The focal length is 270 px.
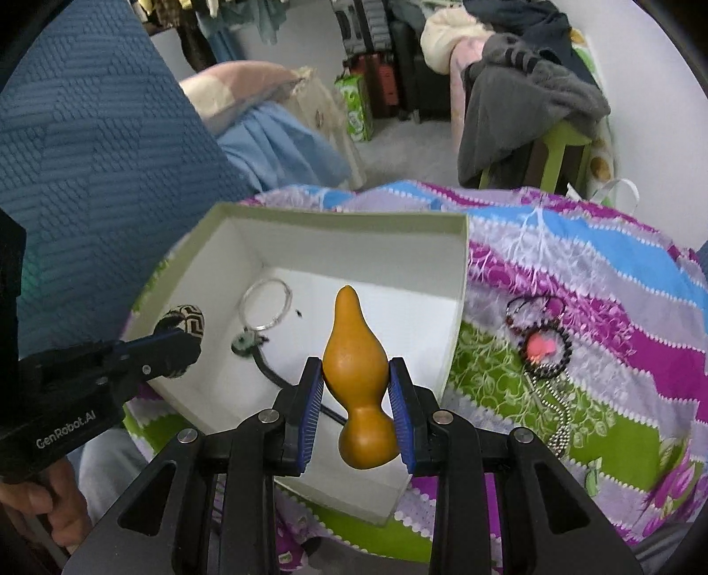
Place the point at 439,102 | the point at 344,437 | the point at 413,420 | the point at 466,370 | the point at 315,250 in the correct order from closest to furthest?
the point at 413,420 → the point at 344,437 → the point at 466,370 → the point at 315,250 → the point at 439,102

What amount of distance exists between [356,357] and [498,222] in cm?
26.1

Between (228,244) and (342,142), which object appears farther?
(342,142)

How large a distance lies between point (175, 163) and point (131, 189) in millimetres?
64

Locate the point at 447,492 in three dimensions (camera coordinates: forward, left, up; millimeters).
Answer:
(48, -22, -45)

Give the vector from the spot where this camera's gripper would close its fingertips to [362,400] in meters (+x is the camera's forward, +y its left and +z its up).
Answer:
(-0.025, -0.003, -0.006)

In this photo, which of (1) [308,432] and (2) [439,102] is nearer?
(1) [308,432]

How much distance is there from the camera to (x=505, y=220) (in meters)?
0.272

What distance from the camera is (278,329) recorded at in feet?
0.904

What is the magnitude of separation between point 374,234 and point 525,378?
173mm

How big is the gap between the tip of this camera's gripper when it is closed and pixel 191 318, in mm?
105

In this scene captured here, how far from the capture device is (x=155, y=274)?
209 millimetres

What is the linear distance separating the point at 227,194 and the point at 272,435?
1.103 feet

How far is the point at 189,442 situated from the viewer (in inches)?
2.37

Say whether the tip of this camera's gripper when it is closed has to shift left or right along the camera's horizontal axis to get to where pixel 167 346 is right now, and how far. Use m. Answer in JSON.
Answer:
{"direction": "left", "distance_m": 0.102}

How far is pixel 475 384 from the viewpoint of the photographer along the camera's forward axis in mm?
196

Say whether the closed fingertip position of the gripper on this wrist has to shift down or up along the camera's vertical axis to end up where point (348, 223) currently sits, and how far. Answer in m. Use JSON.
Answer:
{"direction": "up", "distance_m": 0.088}

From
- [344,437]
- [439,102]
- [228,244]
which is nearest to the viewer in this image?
[344,437]

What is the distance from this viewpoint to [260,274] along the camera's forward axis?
320 mm

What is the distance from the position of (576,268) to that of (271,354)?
336 millimetres

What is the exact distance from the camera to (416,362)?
222 mm

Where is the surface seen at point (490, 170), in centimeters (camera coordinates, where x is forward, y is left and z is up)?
(66.7, -40.9, 36.5)

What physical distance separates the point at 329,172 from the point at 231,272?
35.8 centimetres

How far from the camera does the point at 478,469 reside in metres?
0.053

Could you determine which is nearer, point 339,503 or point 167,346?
point 339,503

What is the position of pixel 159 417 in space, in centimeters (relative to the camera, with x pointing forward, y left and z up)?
(15.4, 14.8, -9.5)

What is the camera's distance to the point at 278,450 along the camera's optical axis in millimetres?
67
